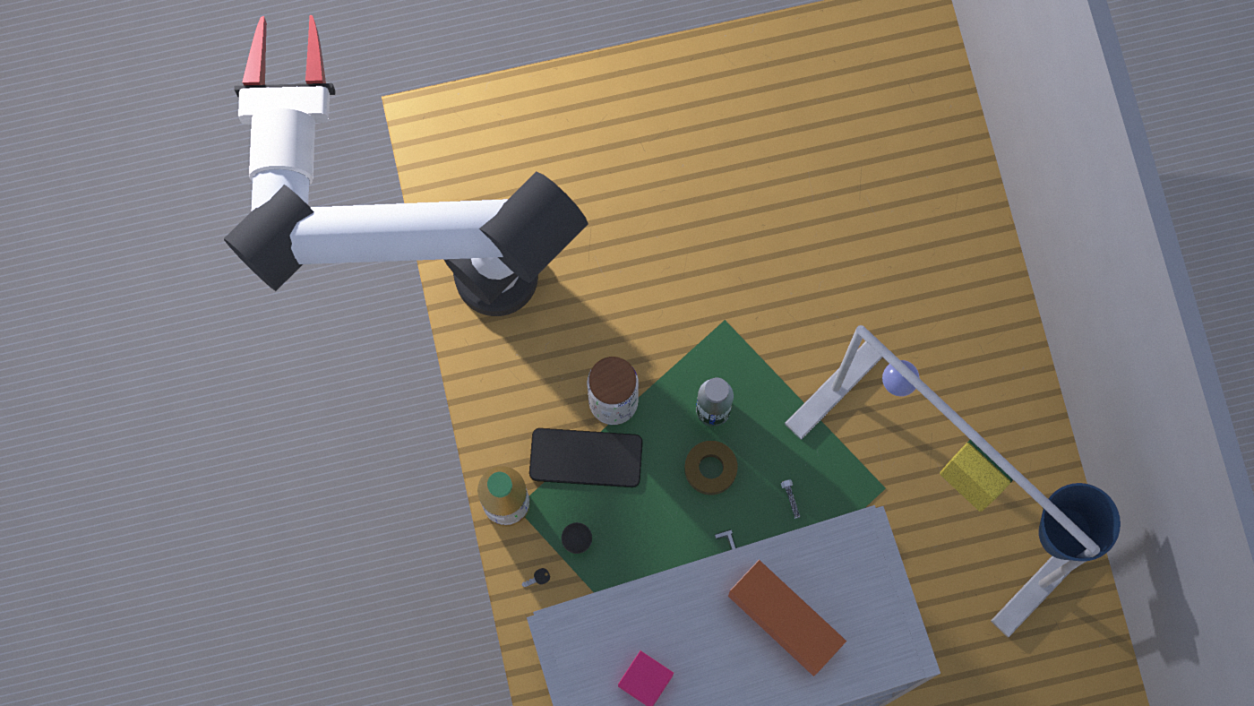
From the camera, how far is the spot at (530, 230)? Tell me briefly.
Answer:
It's roughly 7.8 ft from the lens.
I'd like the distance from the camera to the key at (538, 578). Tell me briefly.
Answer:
9.1 ft.
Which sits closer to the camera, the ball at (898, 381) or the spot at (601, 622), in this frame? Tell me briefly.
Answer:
The spot at (601, 622) sits closer.
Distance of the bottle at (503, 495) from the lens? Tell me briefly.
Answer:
8.7 ft, roughly.
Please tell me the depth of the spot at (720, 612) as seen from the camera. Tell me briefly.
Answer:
Maybe 7.2 ft.
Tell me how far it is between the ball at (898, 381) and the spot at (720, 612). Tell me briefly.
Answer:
That's roughly 1.5 ft.
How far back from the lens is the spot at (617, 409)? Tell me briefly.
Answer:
About 9.0 ft from the camera.
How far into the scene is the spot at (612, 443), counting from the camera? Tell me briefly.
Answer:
9.2 ft.
